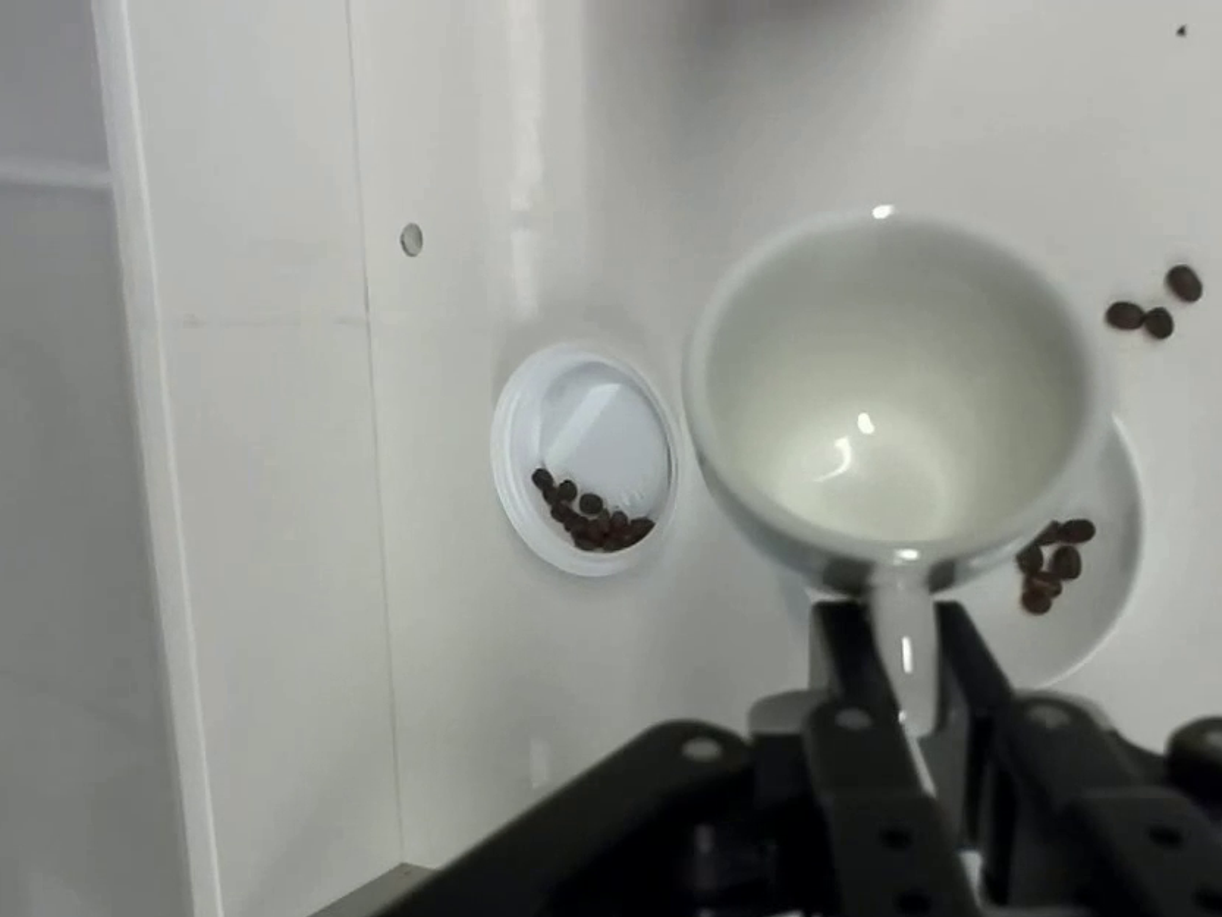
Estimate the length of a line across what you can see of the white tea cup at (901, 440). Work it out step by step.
True size ≈ 5.9 cm
Edges: (766, 554), (1065, 303)
Size in the image = √((1065 − 766)² + (554 − 303)²) = 390 px
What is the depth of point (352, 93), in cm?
47.2
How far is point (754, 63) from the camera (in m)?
0.374
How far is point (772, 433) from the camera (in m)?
0.184
